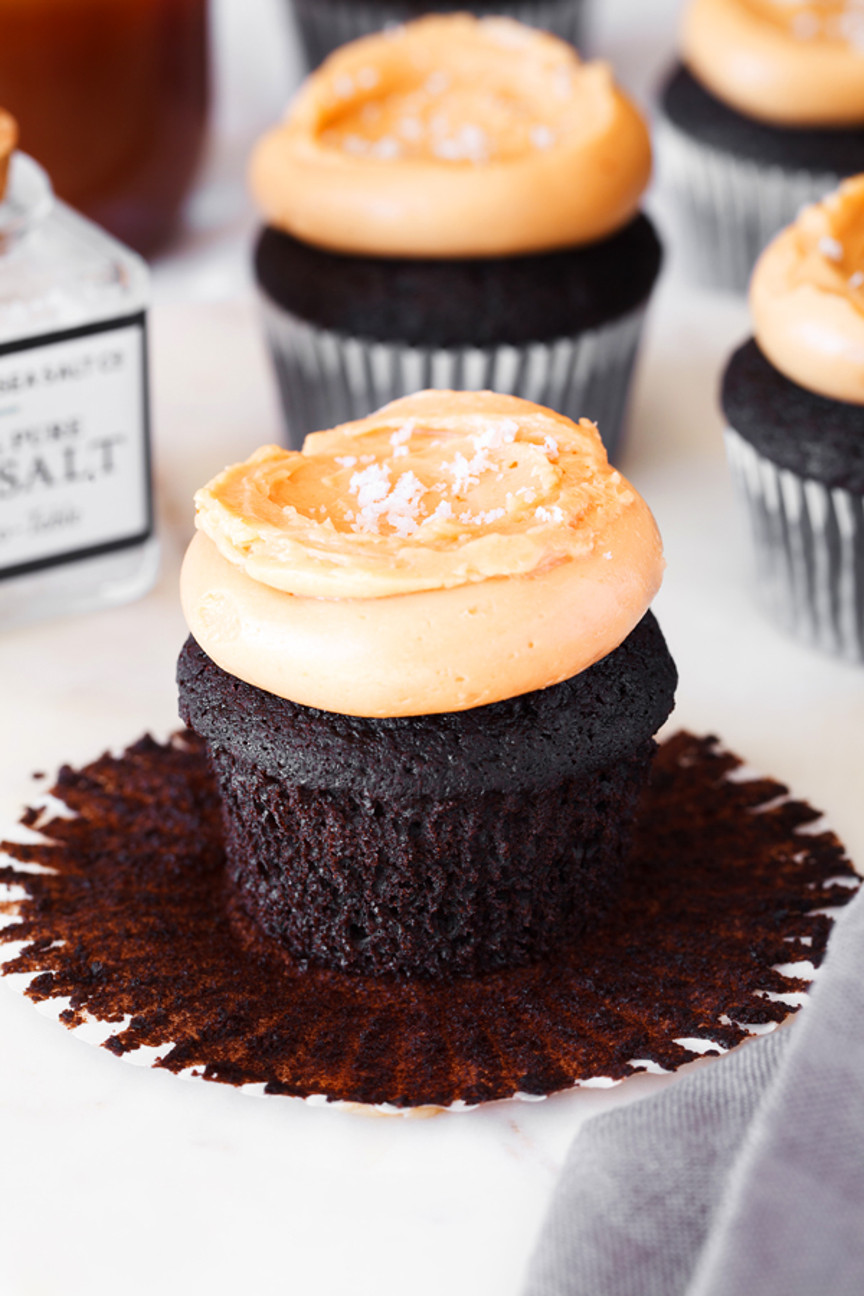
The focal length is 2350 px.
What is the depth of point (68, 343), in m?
0.396
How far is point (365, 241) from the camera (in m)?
0.435
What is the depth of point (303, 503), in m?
0.331
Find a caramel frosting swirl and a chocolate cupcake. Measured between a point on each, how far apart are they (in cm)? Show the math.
Caramel frosting swirl: pixel (419, 556), depth ≈ 31.4 cm
Chocolate cupcake: pixel (425, 681), depth ≈ 31.1 cm
Gap across the image ≈ 1.7 cm
Depth gap = 31.4 − 31.1 = 0.3 cm
Straight-line distance = √(gap across the image² + depth gap²) = √(1.7² + 0.3²) = 1.7 cm
